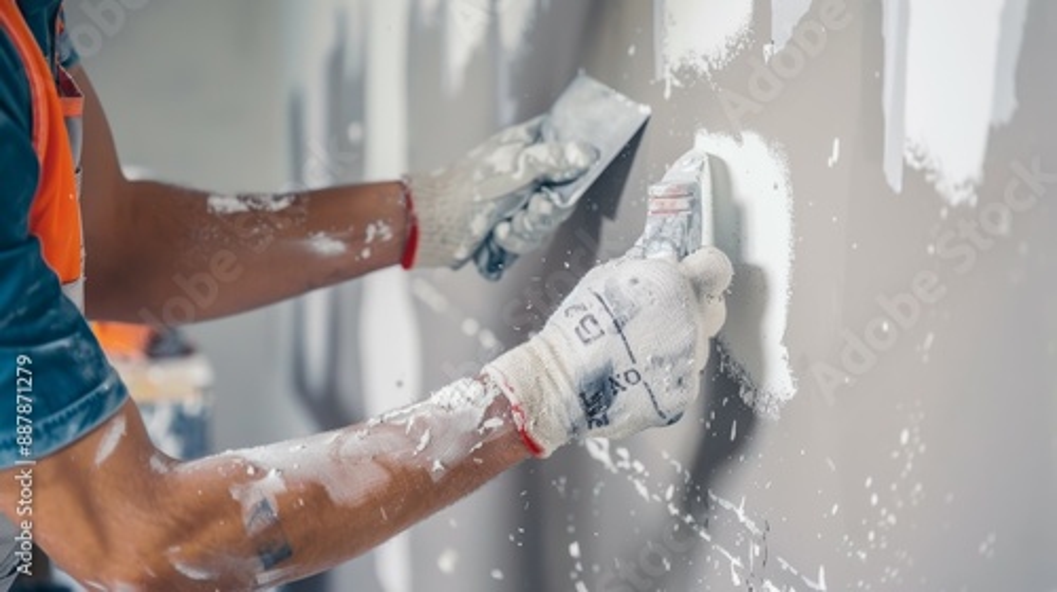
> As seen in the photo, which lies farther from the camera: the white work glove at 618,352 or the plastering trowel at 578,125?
the plastering trowel
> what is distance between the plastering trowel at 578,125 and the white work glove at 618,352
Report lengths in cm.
26.4 centimeters
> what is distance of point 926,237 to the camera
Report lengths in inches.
43.2 inches
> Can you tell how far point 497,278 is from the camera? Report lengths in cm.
154.5 centimeters
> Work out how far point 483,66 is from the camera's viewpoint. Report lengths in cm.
154.4 centimeters
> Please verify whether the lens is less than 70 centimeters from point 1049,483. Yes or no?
no
